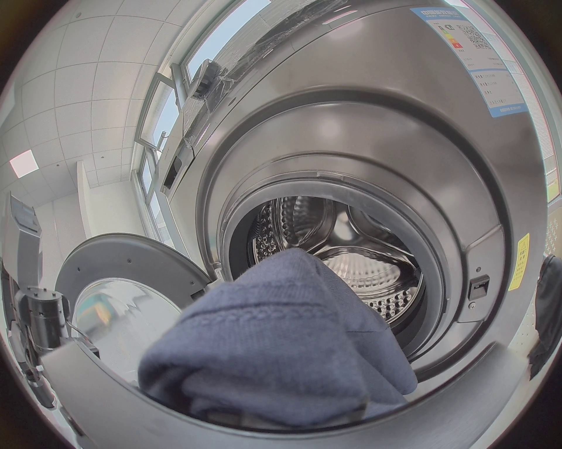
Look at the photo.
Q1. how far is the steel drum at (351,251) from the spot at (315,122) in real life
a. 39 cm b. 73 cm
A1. a. 39 cm

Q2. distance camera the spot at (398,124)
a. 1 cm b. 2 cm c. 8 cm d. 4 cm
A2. c. 8 cm

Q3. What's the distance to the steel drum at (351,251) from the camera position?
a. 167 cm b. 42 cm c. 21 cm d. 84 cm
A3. b. 42 cm

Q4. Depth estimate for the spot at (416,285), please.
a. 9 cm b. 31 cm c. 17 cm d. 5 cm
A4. b. 31 cm

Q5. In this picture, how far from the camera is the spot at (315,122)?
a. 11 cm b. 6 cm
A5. a. 11 cm

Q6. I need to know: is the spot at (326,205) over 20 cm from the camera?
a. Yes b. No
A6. a. Yes

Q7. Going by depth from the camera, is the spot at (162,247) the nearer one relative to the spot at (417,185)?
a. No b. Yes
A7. a. No

